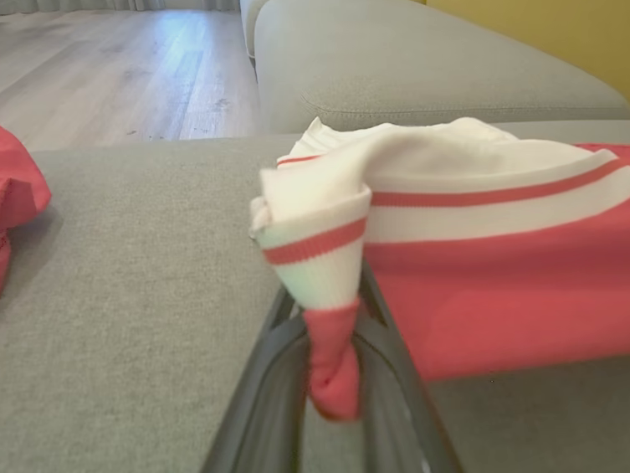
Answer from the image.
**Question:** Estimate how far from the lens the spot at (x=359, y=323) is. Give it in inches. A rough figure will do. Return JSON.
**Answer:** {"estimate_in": 3}

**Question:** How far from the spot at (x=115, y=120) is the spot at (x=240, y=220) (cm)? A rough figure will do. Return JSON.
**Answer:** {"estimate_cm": 132}

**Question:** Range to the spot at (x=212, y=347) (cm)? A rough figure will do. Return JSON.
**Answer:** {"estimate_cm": 17}

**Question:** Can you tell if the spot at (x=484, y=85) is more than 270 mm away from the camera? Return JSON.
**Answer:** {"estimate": true}

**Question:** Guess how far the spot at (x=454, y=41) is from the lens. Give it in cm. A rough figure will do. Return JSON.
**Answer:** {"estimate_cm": 75}

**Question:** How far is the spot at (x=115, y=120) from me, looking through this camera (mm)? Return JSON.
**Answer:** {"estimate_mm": 1353}

